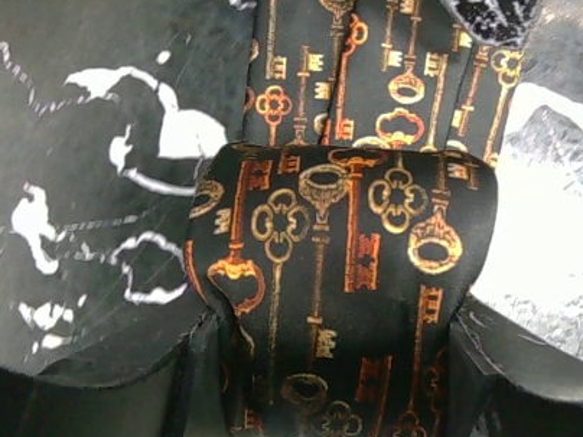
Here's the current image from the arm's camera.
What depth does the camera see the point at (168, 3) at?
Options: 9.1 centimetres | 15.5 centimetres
15.5 centimetres
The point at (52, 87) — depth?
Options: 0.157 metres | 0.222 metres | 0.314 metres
0.157 metres
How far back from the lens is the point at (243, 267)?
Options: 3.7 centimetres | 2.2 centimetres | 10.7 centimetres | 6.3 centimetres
10.7 centimetres
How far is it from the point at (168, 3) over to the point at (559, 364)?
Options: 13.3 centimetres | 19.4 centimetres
13.3 centimetres
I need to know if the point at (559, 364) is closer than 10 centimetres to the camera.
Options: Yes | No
Yes
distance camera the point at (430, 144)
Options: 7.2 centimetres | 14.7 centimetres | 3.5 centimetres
14.7 centimetres
